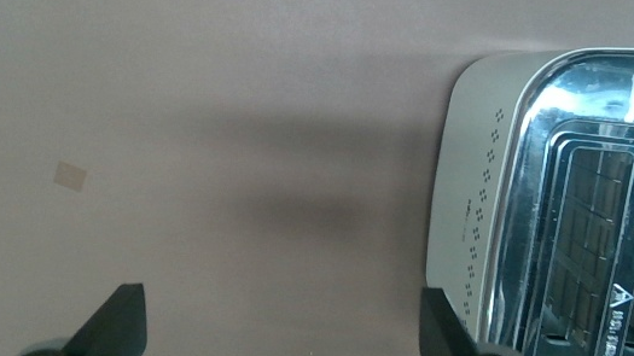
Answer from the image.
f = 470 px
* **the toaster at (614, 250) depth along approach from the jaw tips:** 10 centimeters.
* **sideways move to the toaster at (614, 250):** 19 centimeters right.
